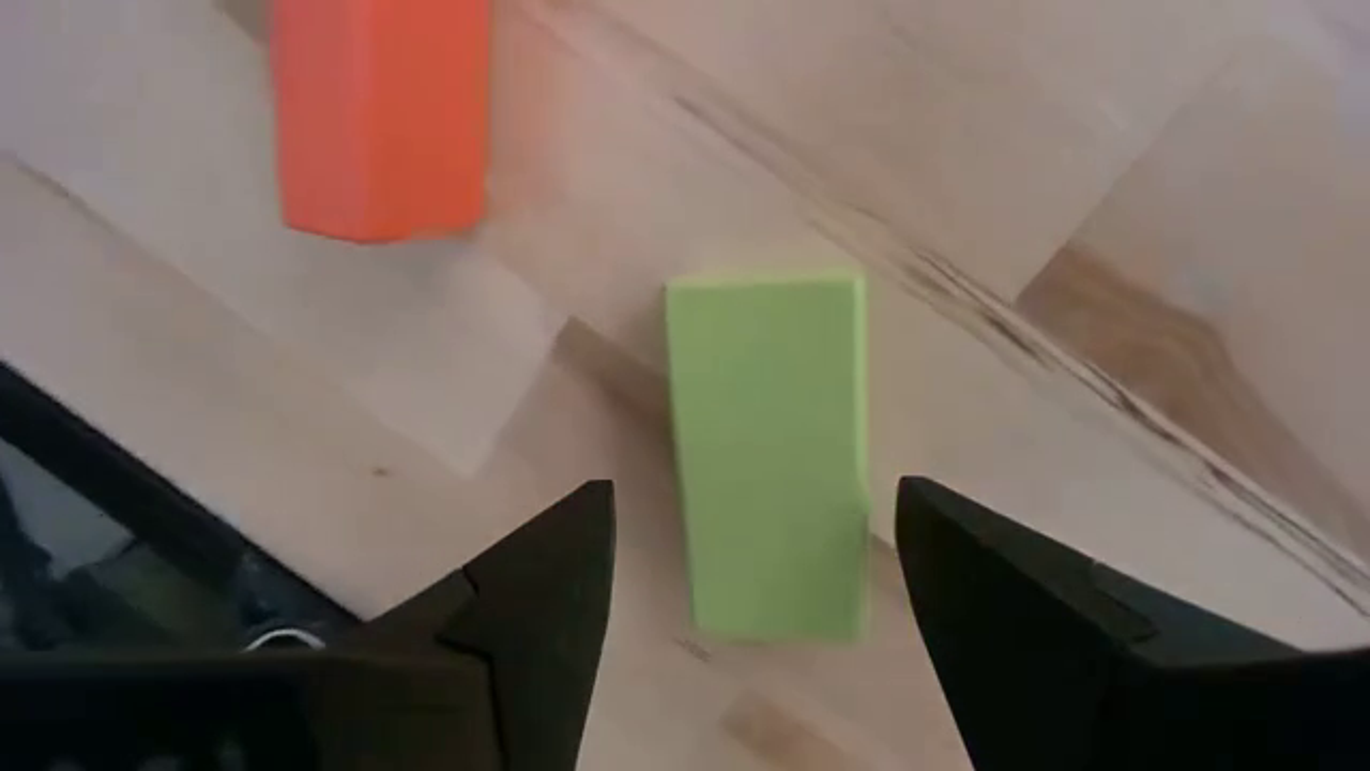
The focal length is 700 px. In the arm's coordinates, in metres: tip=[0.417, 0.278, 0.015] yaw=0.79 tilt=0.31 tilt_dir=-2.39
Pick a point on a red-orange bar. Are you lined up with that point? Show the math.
Red-orange bar: pixel (377, 61)
Where the gripper would land: (766, 505)
Offset right in the image ≈ -0.051 m
Offset up in the image ≈ 0.064 m
Image right, in the arm's axes = (cos(yaw), sin(yaw)) = (cos(0.79), sin(0.79)) = (0.704, 0.710)
Image up, in the arm's axes = (-sin(yaw), cos(yaw)) = (-0.710, 0.704)
Move = offset right × image right + offset up × image up = -0.051 × (0.704, 0.710) + 0.064 × (-0.710, 0.704) = (-0.081, 0.009) m
New position = tip + move = (0.417, 0.278) + (-0.081, 0.009) = (0.336, 0.287) m
Length of the move = √((-0.081)² + 0.009²) = 0.081 m
Lined up (within 0.02 m)? 0.081 ≥ 0.02, so no
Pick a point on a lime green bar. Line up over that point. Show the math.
Lime green bar: pixel (763, 330)
Where the gripper would land: (766, 505)
Offset right in the image ≈ -0.002 m
Offset up in the image ≈ 0.028 m
Image right, in the arm's axes = (cos(yaw), sin(yaw)) = (cos(0.79), sin(0.79)) = (0.704, 0.710)
Image up, in the arm's axes = (-sin(yaw), cos(yaw)) = (-0.710, 0.704)
Move = offset right × image right + offset up × image up = -0.002 × (0.704, 0.710) + 0.028 × (-0.710, 0.704) = (-0.021, 0.018) m
New position = tip + move = (0.417, 0.278) + (-0.021, 0.018) = (0.396, 0.296) m
Length of the move = √((-0.021)² + 0.018²) = 0.028 m
Lined up before the move (within 0.02 m)? 0.028 ≥ 0.02, so no
